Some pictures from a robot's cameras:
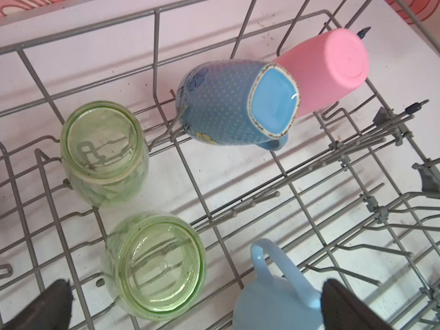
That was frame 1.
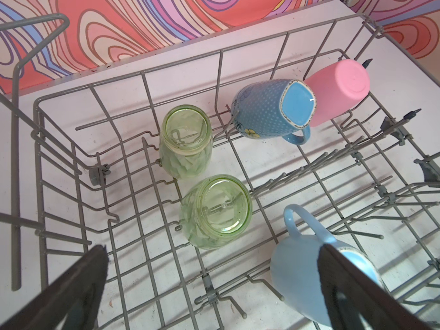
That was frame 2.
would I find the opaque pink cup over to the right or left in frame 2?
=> Right
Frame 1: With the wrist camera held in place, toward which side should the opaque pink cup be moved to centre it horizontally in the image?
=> Left
